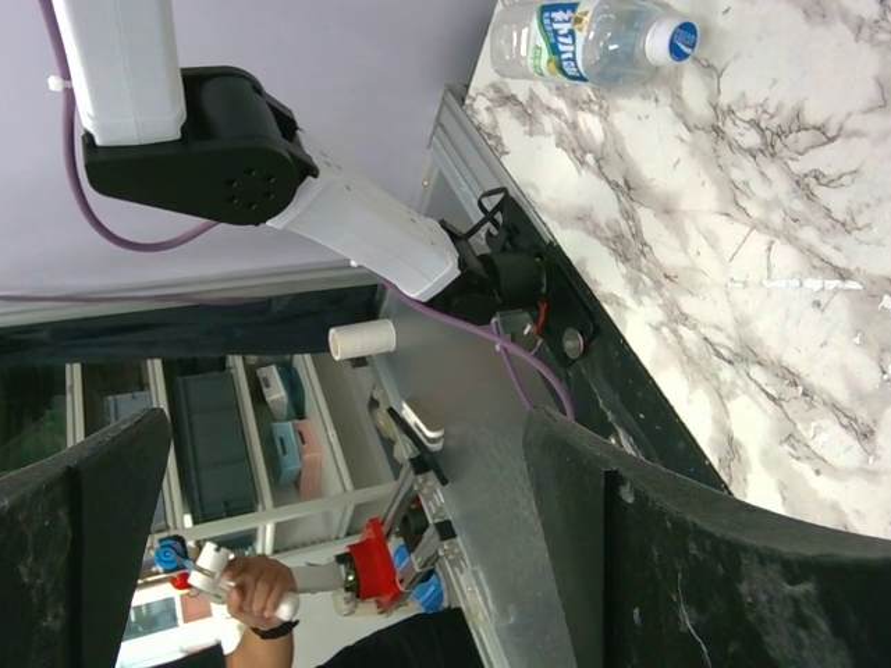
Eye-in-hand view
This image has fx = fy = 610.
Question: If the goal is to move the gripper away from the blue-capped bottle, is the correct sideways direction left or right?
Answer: Left

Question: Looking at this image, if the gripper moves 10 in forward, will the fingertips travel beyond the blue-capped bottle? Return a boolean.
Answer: False

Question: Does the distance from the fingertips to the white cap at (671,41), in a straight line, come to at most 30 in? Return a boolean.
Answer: True

